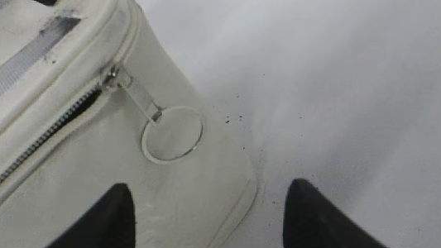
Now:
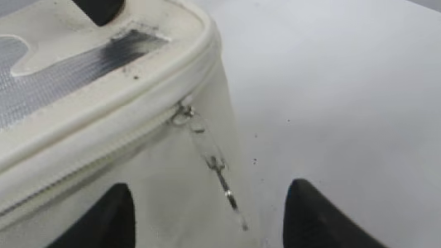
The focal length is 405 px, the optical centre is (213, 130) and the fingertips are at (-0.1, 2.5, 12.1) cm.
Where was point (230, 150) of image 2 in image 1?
[187, 101]
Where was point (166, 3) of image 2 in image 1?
out of view
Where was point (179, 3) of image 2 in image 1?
out of view
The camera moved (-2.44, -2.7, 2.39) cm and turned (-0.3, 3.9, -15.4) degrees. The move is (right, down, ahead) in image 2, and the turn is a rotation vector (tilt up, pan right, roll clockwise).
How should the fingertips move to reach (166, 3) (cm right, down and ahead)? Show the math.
Match in image 1: out of view, so can't triangulate
Estimated depth: about 15.1 cm
Right of the camera = (x - centre x) * depth / focal length = (166 - 213) * 15.1 / 405 = -1.8 cm
Down from the camera = (y - centre y) * depth / focal length = (3 - 130) * 15.1 / 405 = -4.7 cm
From the fingertips = (right, down, depth) - fingertips = (-1.8, -4.7, 15.1) - (-0.1, 2.5, 12.1) = (-1.7, -7.2, 3.0) cm
Between the fingers? no
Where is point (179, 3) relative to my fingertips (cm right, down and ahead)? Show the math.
Match in image 1: out of view, so can't triangulate
Estimated depth: about 14.5 cm
Right of the camera = (x - centre x) * depth / focal length = (179 - 213) * 14.5 / 405 = -1.2 cm
Down from the camera = (y - centre y) * depth / focal length = (3 - 130) * 14.5 / 405 = -4.5 cm
From the fingertips = (right, down, depth) - fingertips = (-1.2, -4.5, 14.5) - (-0.1, 2.5, 12.1) = (-1.1, -7.0, 2.4) cm
Between the fingers? no
